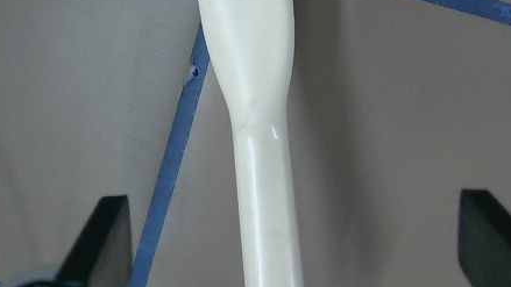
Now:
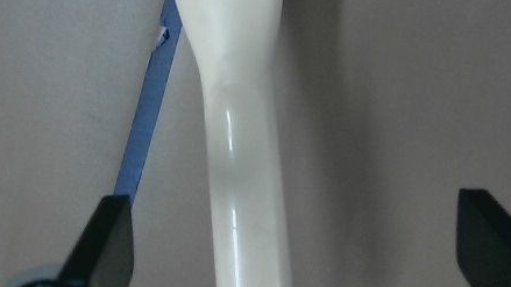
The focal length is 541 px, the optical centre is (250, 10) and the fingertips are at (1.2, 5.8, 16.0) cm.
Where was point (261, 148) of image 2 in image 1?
[278, 173]
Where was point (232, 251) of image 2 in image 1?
[256, 253]
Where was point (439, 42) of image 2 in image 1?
[420, 78]
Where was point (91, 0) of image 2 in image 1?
[133, 44]
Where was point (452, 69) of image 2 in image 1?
[430, 99]
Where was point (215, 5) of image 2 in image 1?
[242, 66]
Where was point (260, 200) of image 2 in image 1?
[277, 211]
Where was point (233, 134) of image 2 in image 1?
[256, 163]
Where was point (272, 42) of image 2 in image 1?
[286, 89]
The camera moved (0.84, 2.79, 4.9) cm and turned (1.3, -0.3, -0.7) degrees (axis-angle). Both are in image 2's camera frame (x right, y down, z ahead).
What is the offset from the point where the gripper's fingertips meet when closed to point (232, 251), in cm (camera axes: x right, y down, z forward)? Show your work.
In image 1: (256, 253)
Lens distortion: small
Corrected for the turn = (256, 253) rotated by (-1.3, 0.3, 0.7) degrees = (256, 268)
Disparity in x = 256 - 232 = 24 px
Pixels from centre = 256 - 250 = 6 px
Depth = (focal length * move right - pixels from centre * move ahead) / disparity = (541 * 0.84 - 6 * 4.9) / 24 = (454.44 - 29.4) / 24 = 425.04 / 24 = 17.7 cm
Right of the camera = (x - centre x) * depth / focal length = (232 - 250) * 17.7 / 541 = -0.6 cm
Down from the camera = (y - centre y) * depth / focal length = (251 - 10) * 17.7 / 541 = 7.9 cm
Offset = (right, down, depth) - fingertips = (-0.6, 7.9, 17.7) - (1.2, 5.8, 16.0) = (-1.8, 2.1, 1.7) cm
Between the fingers? no
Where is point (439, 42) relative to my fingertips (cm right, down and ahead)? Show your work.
In image 1: (420, 78)
Lens distortion: small
Corrected for the turn = (420, 78) rotated by (-1.3, 0.3, 0.7) degrees = (423, 93)
Disparity in y = 93 - 42 = 51 px
Pixels from centre = 93 - 10 = 83 px
Depth = (focal length * move down - pixels from centre * move ahead) / disparity = (541 * 2.79 - 83 * 4.9) / 51 = (1509.39 - 406.7) / 51 = 1102.69 / 51 = 21.6 cm
Right of the camera = (x - centre x) * depth / focal length = (439 - 250) * 21.6 / 541 = 7.5 cm
Down from the camera = (y - centre y) * depth / focal length = (42 - 10) * 21.6 / 541 = 1.3 cm
Offset = (right, down, depth) - fingertips = (7.5, 1.3, 21.6) - (1.2, 5.8, 16.0) = (6.3, -4.5, 5.6) cm
Between the fingers? no
